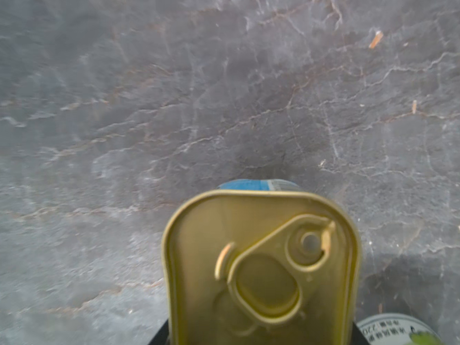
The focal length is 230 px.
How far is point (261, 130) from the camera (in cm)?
13.2
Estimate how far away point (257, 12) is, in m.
0.123
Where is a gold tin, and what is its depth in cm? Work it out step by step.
Pixel: (245, 343)
Endpoints: (169, 296), (355, 296)
Span in pixels = 355 - 169 = 186 px
Actual span ≈ 5.8 cm
Distance from the camera = focal length × actual span / span in pixels = 230 × 5.8 / 186 = 7.2 cm
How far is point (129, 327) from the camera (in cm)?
15.4
